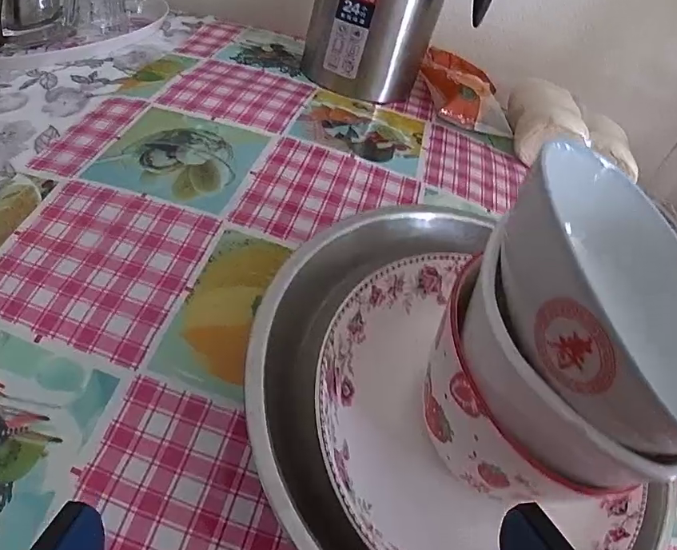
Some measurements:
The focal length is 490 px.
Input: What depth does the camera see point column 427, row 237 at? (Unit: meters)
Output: 0.26 meters, roughly.
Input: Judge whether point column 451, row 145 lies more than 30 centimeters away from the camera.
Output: Yes.
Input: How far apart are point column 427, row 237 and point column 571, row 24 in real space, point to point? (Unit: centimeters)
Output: That's roughly 48 centimeters.
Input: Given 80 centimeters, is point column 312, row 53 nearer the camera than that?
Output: Yes.
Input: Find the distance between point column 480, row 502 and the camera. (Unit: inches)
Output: That's 8 inches.
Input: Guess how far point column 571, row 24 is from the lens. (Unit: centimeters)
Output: About 52 centimeters.
